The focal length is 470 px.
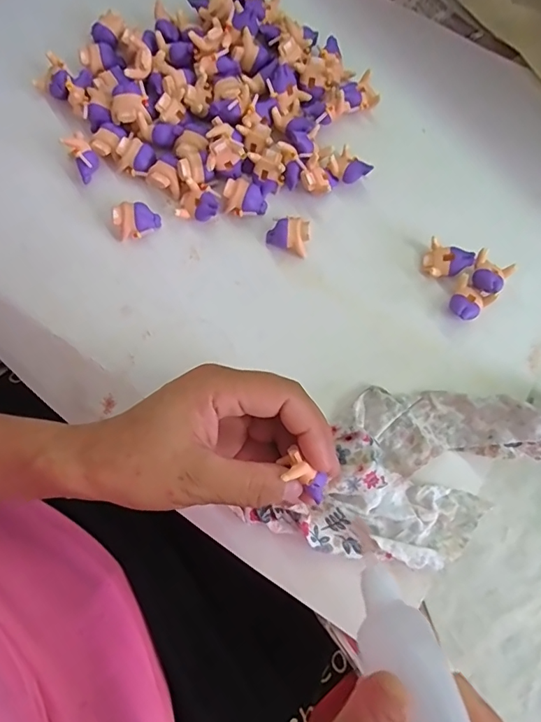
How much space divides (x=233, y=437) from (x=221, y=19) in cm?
29.1

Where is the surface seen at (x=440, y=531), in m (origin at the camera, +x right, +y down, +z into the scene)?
(0.104, 0.104, 0.289)

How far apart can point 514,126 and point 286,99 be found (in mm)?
168

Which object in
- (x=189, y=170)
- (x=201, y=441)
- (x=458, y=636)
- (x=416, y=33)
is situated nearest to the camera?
(x=201, y=441)

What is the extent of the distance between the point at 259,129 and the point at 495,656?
36.4 cm

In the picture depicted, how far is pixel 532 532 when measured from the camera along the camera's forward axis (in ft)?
0.957

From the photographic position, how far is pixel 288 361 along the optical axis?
0.313 metres

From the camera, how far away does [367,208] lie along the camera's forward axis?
13.06 inches

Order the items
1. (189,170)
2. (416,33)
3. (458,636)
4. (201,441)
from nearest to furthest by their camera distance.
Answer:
(201,441), (458,636), (189,170), (416,33)

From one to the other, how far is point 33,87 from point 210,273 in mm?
188

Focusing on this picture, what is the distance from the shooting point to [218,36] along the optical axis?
32.8 cm

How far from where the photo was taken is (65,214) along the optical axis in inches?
13.32

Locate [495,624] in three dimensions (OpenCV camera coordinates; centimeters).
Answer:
(13.4, 15.6, 28.0)

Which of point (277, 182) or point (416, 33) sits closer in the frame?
point (277, 182)

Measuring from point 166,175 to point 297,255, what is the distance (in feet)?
0.340

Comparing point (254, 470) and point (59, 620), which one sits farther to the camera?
point (59, 620)

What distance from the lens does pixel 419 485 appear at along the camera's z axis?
28.8 centimetres

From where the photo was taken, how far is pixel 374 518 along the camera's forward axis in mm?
283

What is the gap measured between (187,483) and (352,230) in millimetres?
206

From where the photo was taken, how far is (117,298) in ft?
1.043

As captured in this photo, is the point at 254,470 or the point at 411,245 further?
the point at 411,245

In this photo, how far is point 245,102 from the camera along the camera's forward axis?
32.6 cm

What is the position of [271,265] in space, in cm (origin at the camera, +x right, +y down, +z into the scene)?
(0.1, -6.6, 32.6)
